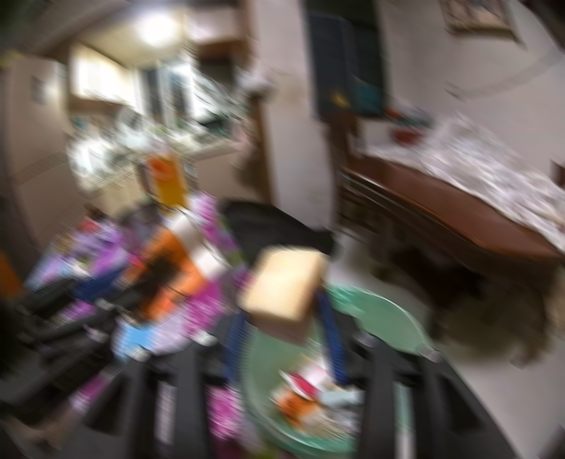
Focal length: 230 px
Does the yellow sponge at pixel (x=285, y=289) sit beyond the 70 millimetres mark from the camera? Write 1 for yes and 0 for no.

1

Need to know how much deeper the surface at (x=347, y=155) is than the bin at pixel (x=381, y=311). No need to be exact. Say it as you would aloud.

one thousand two hundred fifty-one millimetres

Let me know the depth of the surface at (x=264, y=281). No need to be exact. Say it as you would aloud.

one hundred three millimetres

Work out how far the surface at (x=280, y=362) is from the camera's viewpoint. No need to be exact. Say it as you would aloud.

three hundred eighteen millimetres

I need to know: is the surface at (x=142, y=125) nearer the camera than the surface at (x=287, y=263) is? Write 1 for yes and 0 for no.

0

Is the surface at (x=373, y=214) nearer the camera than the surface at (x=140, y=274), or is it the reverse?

the surface at (x=140, y=274)

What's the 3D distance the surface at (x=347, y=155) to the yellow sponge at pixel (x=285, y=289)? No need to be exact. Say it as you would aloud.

one thousand six hundred thirty-nine millimetres

